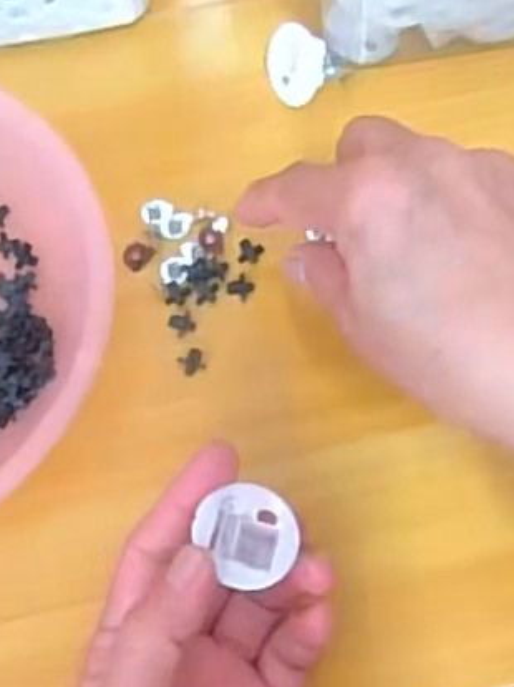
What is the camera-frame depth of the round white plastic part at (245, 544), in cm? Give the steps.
Edge pixels: (189, 535), (301, 535)
Physical span parallel to the image plane ≈ 3.5 cm
Span in the image = 301 - 189 = 112 px
Focal length ≈ 990 px
Distance = focal length · physical span / span in the image = 990 · 3.5 / 112 = 30.9 cm
